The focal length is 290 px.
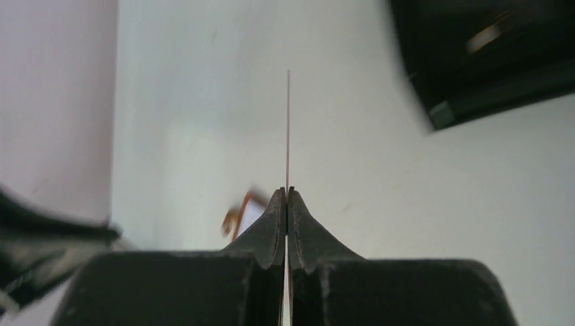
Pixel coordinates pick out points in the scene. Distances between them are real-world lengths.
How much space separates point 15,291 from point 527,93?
0.42 meters

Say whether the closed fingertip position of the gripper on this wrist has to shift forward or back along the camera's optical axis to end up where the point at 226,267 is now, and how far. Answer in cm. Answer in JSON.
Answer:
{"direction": "back", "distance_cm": 11.7}

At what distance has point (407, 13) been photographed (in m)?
0.23

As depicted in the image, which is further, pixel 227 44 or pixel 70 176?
pixel 70 176

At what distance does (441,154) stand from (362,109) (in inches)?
3.47

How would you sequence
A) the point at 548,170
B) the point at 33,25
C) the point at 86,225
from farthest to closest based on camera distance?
the point at 33,25, the point at 86,225, the point at 548,170

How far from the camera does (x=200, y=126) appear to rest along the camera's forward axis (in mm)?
463

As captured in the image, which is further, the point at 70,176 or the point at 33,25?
the point at 70,176

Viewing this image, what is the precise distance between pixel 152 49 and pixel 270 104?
0.999ft

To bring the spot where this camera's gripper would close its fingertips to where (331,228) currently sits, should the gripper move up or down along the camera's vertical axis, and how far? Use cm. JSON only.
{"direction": "down", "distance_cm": 5.8}

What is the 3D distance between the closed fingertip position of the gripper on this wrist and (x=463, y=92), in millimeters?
159

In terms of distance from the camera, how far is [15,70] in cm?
53.7

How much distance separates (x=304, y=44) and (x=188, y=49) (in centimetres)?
22.6

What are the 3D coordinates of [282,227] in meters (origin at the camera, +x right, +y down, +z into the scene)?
(-0.002, 0.021, 0.095)

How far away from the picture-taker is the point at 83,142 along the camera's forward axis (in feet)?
2.14

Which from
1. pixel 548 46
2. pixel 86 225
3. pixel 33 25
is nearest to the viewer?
pixel 548 46

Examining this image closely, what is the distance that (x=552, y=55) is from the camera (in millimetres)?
188

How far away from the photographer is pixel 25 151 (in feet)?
1.89

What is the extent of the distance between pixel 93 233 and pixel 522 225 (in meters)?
0.38

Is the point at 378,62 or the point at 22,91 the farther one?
the point at 22,91

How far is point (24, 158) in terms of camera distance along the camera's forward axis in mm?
580

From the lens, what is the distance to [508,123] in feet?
0.76

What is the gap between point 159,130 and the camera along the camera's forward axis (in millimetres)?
535

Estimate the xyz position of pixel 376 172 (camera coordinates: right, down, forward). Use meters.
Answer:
(0.089, 0.010, 0.299)

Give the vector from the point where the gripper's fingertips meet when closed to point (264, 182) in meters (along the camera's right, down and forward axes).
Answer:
(-0.033, 0.009, 0.242)

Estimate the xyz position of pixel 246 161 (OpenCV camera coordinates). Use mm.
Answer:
(-61, -2, 408)

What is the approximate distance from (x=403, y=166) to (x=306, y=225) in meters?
0.21
